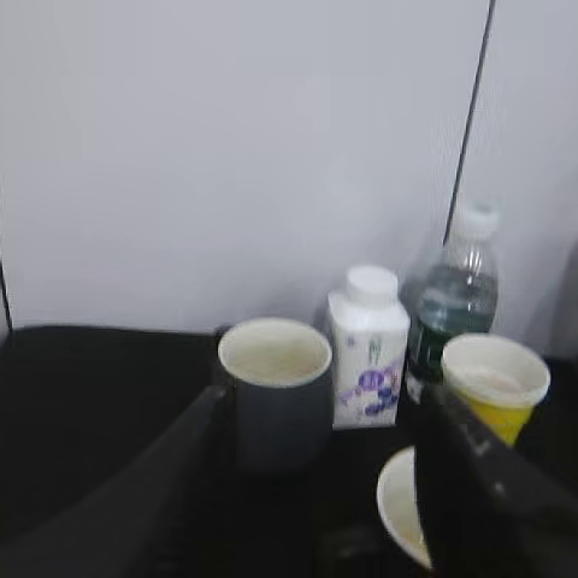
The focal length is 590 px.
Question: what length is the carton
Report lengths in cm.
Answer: approx. 12.7 centimeters

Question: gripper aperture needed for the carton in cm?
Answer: approx. 5.4 centimeters

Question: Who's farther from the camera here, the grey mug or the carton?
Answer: the carton

